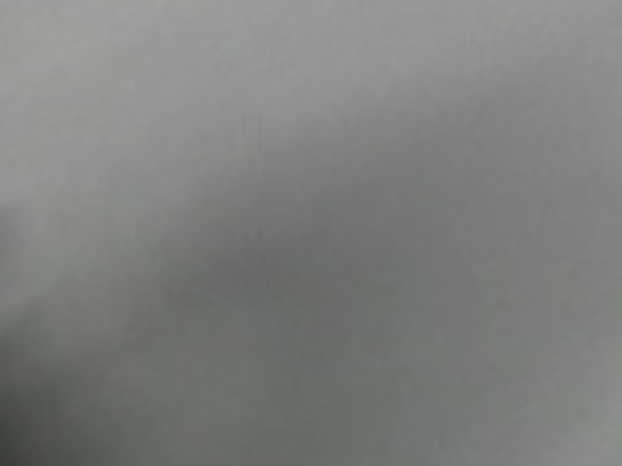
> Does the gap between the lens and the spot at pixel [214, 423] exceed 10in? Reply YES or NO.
NO
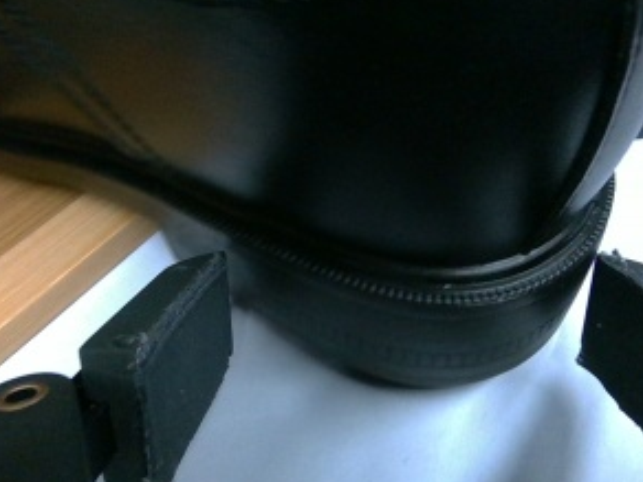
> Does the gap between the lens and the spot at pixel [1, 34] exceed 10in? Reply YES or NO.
NO
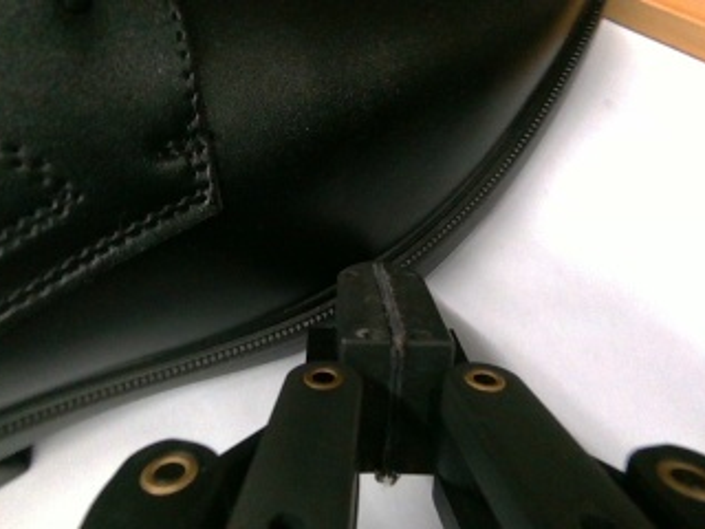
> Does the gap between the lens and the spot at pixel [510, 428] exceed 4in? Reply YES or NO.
NO
